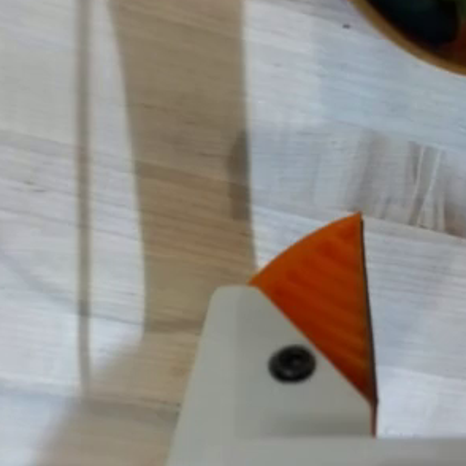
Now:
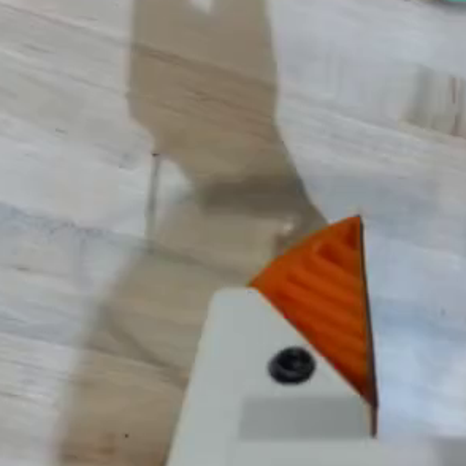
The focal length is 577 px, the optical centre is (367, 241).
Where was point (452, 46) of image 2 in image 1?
[417, 102]
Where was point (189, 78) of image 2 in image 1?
[12, 160]
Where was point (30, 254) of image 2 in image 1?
out of view
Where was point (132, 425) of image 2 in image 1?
out of view
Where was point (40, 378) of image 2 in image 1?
out of view
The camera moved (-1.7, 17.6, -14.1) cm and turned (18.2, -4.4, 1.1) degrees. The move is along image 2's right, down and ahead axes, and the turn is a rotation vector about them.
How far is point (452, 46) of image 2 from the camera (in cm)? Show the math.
Same point in image 1: (417, 102)
Lens distortion: small
With the camera's turn undone = (417, 102) rotated by (-18.2, 4.4, -1.1) degrees = (460, 286)
Shift in y = 286 - 46 = 240 px
Pixels from centre = 286 - 241 = 45 px
Depth = (focal length × move down - pixels from centre × move ahead) / shift = (577 × 17.6 - 45 × (-14.1)) / 240 = (10155.2 - (-634.5)) / 240 = 10789.7 / 240 = 45.0 cm
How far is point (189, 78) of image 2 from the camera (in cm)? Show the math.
Same point in image 1: (12, 160)
Lens distortion: small
With the camera's turn undone = (12, 160) rotated by (-18.2, 4.4, -1.1) degrees = (68, 351)
Shift in y = 351 - 78 = 273 px
Pixels from centre = 351 - 241 = 110 px
Depth = (focal length × move down - pixels from centre × move ahead) / shift = (577 × 17.6 - 110 × (-14.1)) / 273 = (10155.2 - (-1551)) / 273 = 11706.2 / 273 = 42.9 cm
